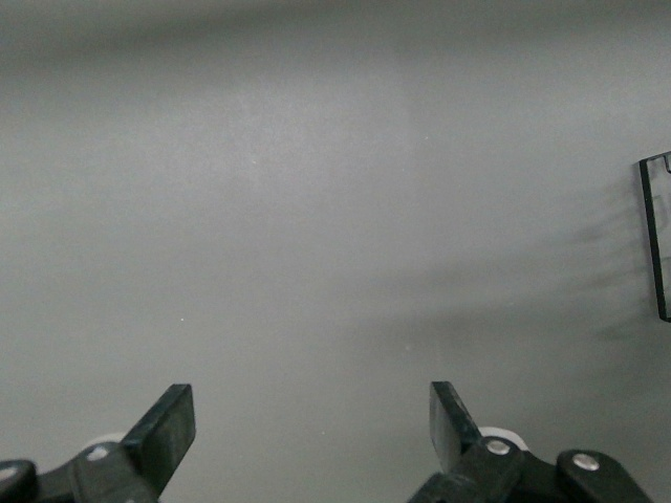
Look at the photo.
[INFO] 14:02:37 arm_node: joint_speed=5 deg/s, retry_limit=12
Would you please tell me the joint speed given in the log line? The joint speed is 5 deg/s.
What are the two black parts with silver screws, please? The gripper's fingers.
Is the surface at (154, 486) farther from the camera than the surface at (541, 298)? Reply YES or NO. NO
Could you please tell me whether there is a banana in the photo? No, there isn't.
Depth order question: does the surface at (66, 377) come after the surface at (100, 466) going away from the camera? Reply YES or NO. YES
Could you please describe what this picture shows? A mostly bare, smooth grey surface is seen from above, with two black gripper fingers at the bottom and part of a thin black frame-like object at the right edge.
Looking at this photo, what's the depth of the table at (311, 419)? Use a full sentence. Looking through the camera, the table at (311, 419) is about 0.603 meters away.
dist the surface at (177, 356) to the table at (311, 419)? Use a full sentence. Measured in 3D, the distance from the surface at (177, 356) to the table at (311, 419) is 0.219 meters.
